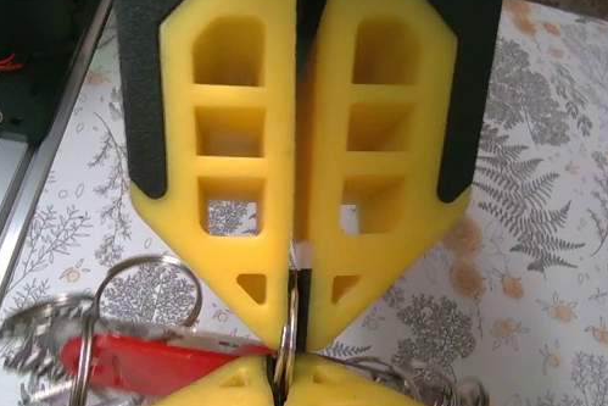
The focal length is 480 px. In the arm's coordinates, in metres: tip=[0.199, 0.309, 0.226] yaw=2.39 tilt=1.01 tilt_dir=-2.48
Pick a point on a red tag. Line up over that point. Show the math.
Red tag: pixel (165, 356)
Spot straight below the gripper: (277, 381)
Gap right in the image: about -0.022 m
Gap up in the image: about 0.007 m
Image right, in the arm's axes = (cos(yaw), sin(yaw)) = (cos(2.39), sin(2.39)) = (-0.731, 0.683)
Image up, in the arm's axes = (-sin(yaw), cos(yaw)) = (-0.683, -0.731)
Move = gap right * image right + gap up * image up = -0.022 * (-0.731, 0.683) + 0.007 * (-0.683, -0.731) = (0.011, -0.020) m
Target = tip + move = (0.199, 0.309) + (0.011, -0.020) = (0.210, 0.289) m
Distance to move = sqrt(0.011^2 + (-0.020)^2) = 0.023 m
Lined up before moving (within 0.02 m)? 0.023 >= 0.02, so no
